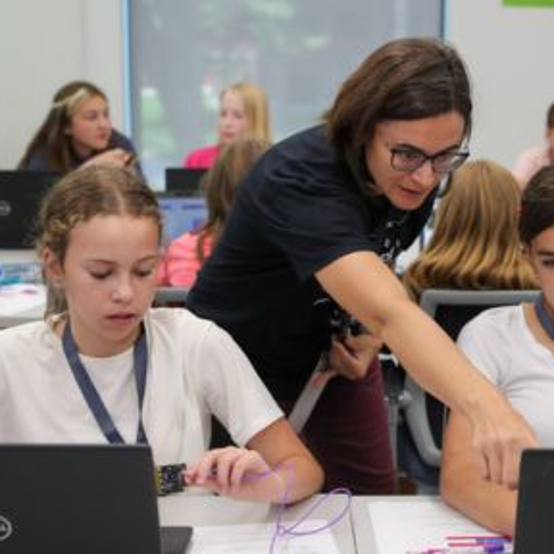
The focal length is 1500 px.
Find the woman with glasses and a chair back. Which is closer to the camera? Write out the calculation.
Woman with glasses: pixel (345, 266), depth ≈ 241.7 cm
Chair back: pixel (453, 324), depth ≈ 328.9 cm
Compare the depths: 241.7 < 328.9
Answer: woman with glasses
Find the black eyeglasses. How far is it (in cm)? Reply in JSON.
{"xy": [420, 158], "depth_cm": 246.3}
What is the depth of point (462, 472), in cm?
251.6
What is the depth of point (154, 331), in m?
2.660
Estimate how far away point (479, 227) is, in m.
3.501
